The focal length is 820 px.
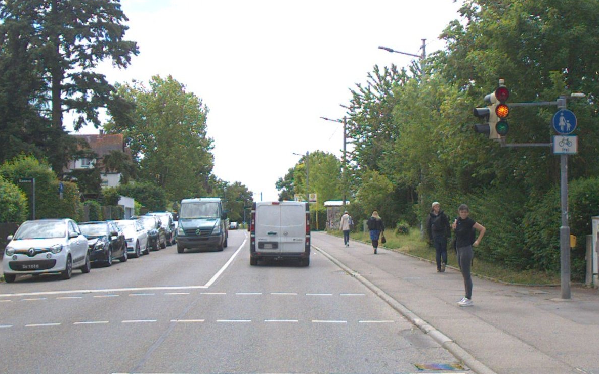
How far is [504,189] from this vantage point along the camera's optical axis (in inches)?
856

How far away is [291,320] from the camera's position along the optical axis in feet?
39.6

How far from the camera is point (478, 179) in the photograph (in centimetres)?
2605

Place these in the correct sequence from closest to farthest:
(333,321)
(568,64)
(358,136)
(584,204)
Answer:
(333,321) < (584,204) < (568,64) < (358,136)

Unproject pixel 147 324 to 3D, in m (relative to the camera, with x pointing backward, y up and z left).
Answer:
(-11.45, -1.84, 2.13)

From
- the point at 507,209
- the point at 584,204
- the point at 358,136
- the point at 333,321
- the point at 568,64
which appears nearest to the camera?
the point at 333,321

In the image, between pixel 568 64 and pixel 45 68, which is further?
pixel 45 68

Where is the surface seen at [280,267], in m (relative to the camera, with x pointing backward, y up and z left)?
(-24.42, -2.29, 0.56)

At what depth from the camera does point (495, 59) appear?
17725 mm

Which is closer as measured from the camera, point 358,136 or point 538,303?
point 538,303

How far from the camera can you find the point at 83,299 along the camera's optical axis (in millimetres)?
15708

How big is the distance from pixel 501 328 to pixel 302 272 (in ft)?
38.8

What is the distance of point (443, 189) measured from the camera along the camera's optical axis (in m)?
28.8

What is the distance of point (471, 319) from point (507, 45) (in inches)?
327

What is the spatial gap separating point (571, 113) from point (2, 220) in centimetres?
2046

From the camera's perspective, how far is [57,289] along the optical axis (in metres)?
18.5

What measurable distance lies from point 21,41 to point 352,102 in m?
25.7

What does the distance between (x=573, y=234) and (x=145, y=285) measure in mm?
9373

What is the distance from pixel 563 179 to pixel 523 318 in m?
7.79

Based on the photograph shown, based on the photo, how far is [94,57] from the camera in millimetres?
53654

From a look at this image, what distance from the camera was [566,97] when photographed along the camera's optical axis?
1673 cm

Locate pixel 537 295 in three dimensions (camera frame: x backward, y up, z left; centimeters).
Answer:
(-1492, -191, -438)
